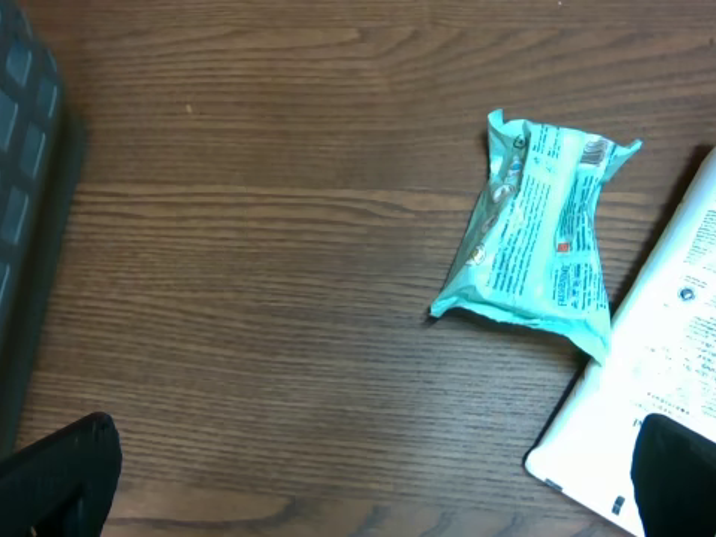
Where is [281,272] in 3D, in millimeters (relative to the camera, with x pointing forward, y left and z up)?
(260, 41, -2)

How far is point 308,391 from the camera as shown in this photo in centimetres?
23.7

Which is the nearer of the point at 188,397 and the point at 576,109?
the point at 188,397

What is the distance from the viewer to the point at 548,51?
0.979 ft

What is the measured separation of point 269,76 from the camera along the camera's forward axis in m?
0.310

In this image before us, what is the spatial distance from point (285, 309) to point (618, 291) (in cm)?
16.9

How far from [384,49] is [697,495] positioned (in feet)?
0.981

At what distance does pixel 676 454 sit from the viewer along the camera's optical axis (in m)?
0.075

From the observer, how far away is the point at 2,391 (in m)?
0.235

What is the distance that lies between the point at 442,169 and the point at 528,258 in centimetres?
8.1

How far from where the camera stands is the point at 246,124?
0.298 metres

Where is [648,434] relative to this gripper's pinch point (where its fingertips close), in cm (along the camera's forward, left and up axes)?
(-1.2, -5.0, 0.5)

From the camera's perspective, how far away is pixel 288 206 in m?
0.274

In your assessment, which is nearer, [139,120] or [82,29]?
[139,120]

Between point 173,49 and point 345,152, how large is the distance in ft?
0.479

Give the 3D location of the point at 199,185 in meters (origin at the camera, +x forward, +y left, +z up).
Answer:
(0.285, 0.093, 0.048)

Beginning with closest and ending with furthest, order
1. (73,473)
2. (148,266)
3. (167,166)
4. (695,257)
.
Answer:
(73,473) → (695,257) → (148,266) → (167,166)

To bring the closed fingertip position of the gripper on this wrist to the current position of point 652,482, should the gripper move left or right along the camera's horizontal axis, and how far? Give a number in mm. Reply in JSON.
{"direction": "right", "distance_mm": 48}

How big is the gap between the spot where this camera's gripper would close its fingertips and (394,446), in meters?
0.139

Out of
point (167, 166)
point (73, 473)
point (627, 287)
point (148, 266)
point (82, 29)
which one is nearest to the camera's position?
point (73, 473)

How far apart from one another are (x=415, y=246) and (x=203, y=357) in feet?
0.404

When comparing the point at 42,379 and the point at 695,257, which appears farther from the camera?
the point at 42,379

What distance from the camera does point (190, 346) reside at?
25.0 centimetres

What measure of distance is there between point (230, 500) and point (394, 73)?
0.255m

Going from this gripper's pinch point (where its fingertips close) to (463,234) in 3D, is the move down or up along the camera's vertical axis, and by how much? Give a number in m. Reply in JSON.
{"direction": "up", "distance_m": 0.052}

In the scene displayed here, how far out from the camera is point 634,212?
0.254 m

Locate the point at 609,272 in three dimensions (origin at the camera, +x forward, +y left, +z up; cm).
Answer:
(24.4, -12.9, -0.2)
